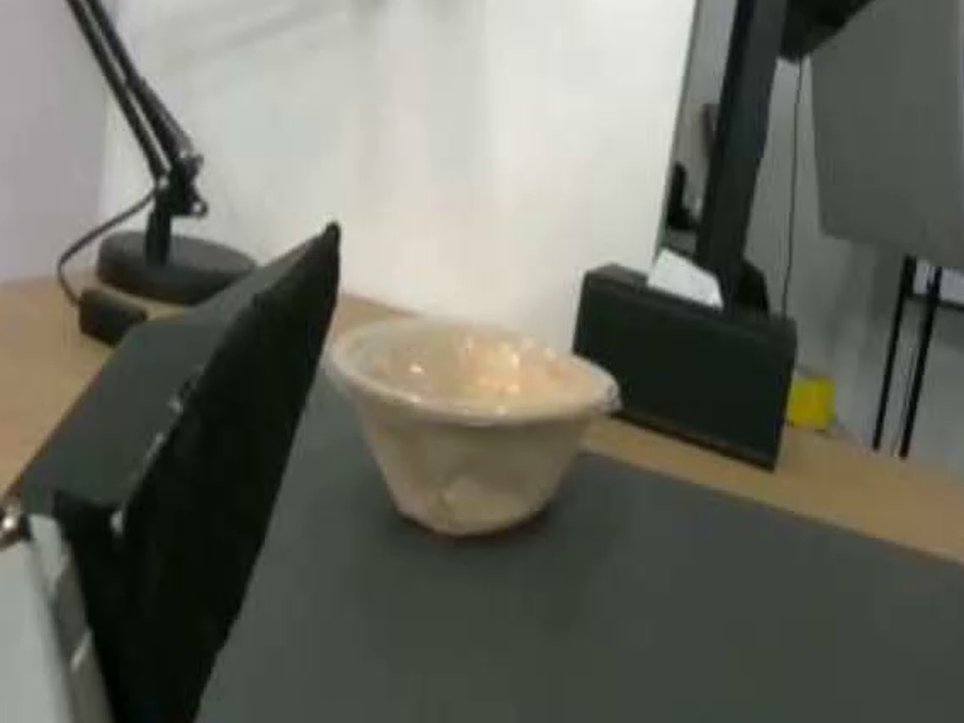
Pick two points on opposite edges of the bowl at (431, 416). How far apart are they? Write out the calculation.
True size: about 14.3 cm
Edges: (333, 379), (569, 468)
Size in pixels = sqrt((569 - 333)^2 + (468 - 379)^2) = 252 px
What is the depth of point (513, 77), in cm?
94.1
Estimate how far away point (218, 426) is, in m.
0.100
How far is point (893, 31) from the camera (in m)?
1.891
